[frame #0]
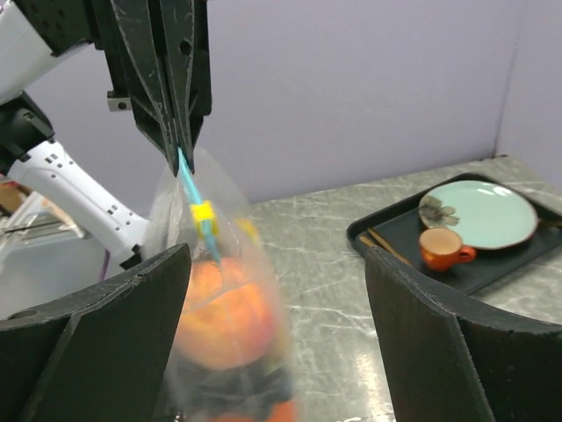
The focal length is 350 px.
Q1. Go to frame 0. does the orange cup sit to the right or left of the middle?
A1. Right

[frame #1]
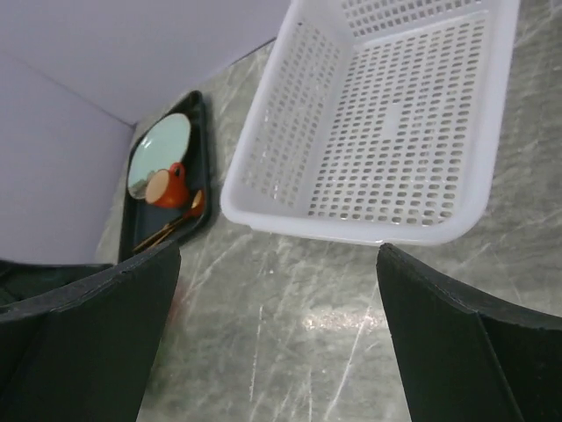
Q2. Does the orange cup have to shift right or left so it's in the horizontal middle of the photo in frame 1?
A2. Right

